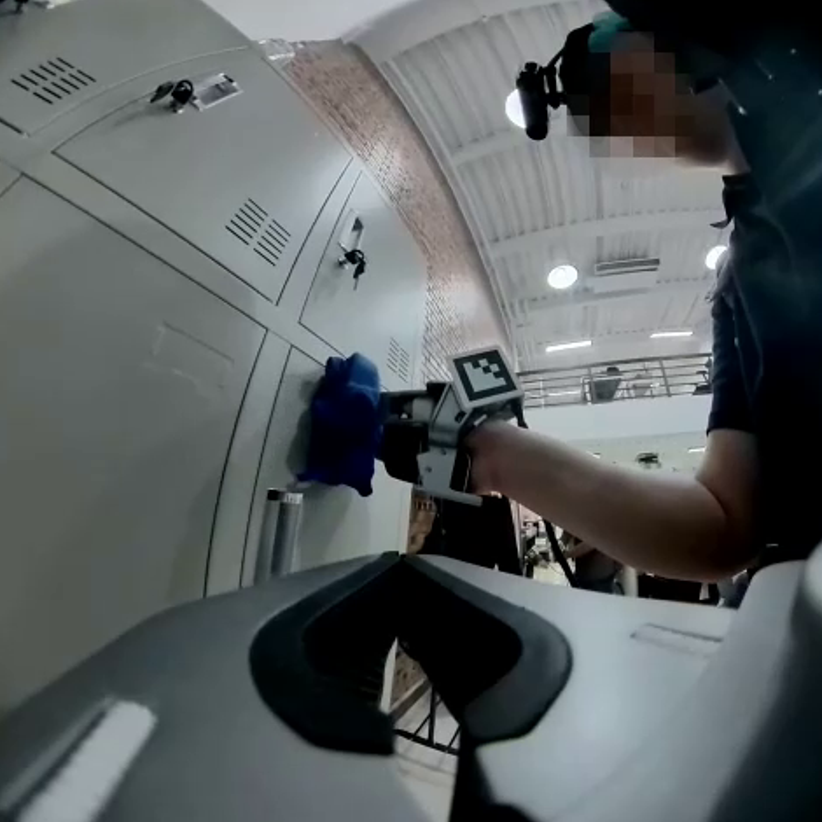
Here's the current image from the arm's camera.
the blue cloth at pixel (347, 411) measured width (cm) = 7.3
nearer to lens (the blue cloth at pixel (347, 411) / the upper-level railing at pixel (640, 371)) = blue cloth
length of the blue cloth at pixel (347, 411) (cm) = 14.4
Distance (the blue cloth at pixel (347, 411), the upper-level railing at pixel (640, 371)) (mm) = 6600
